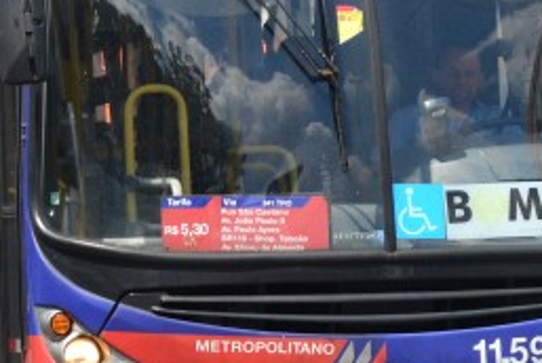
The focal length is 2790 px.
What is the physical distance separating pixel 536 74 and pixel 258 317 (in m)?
1.41

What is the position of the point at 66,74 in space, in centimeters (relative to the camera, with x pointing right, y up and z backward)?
(-73, 38, -997)

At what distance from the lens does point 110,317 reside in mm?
9764

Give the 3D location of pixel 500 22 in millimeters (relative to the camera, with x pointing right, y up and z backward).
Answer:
(837, 580, -10199)

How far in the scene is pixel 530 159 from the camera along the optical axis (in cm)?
1012

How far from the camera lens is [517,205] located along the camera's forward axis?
10059mm

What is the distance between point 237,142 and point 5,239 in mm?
1113

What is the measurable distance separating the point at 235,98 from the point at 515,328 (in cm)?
129

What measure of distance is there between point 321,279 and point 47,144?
1.10 metres

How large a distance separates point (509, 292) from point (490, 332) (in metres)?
0.16

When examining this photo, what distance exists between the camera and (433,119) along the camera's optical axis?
10.0m

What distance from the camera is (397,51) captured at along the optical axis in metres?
10.0

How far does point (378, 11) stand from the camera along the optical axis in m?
10.1

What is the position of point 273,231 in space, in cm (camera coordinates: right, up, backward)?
(1, -17, -979)

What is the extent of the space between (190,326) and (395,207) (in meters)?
0.85

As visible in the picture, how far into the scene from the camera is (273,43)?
9948 mm

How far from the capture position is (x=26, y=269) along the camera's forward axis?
1005 cm

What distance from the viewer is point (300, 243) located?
32.1ft
